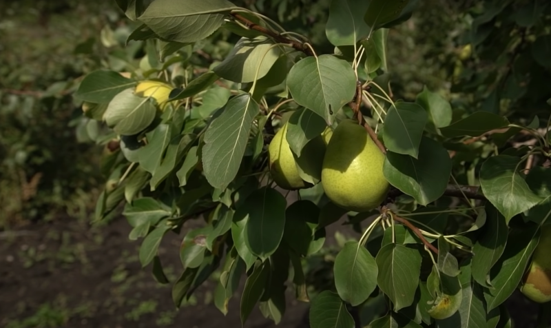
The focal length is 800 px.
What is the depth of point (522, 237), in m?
0.736
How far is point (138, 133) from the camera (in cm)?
92.6
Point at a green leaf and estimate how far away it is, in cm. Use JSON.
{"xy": [228, 140], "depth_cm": 70.6}
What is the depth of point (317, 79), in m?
0.708
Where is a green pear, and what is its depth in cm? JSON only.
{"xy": [353, 169], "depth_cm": 72.5}
